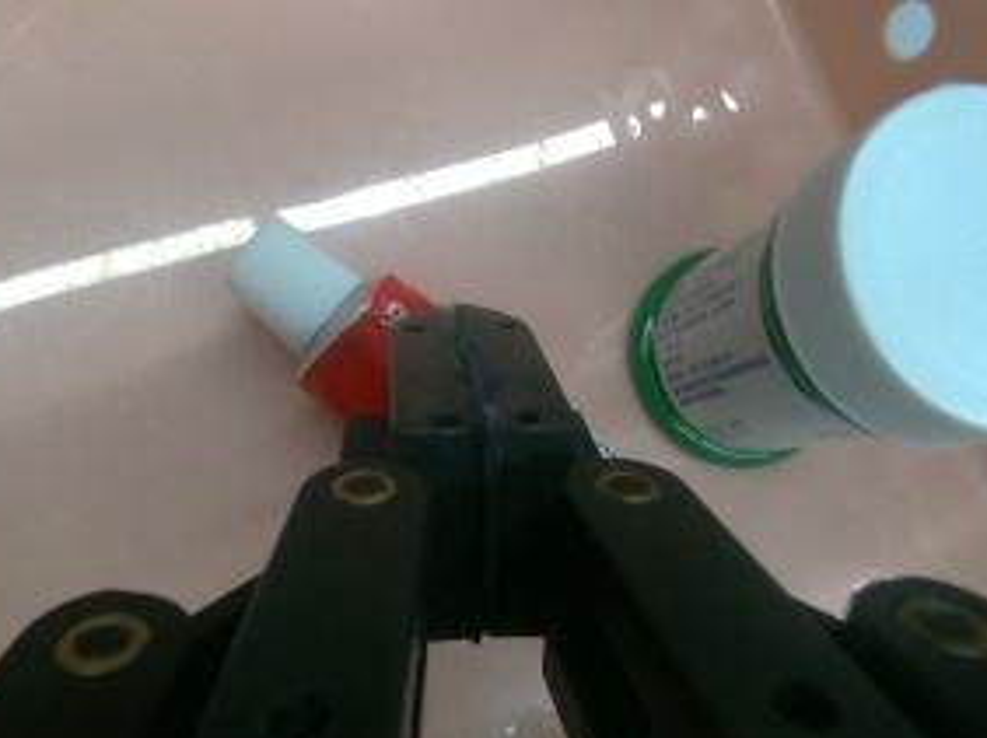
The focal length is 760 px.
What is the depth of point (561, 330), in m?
0.131
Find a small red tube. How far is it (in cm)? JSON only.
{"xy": [348, 344], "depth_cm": 10.3}
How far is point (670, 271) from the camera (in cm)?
13.3
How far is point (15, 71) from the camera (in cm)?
12.2
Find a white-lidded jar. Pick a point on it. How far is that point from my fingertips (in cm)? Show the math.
Where the fingertips would meet: at (447, 387), depth ≈ 10.8 cm
White-lidded jar: at (897, 292), depth ≈ 8.0 cm
Ahead = object depth - fingertip depth = 8.0 - 10.8 = -2.8 cm
Right of the fingertips ≈ 4.7 cm
Down from the fingertips ≈ -0.9 cm
Straight-line distance = √(ahead² + right² + down²) = √((-2.8)² + 4.7² + (-0.9)²) = 5.5 cm
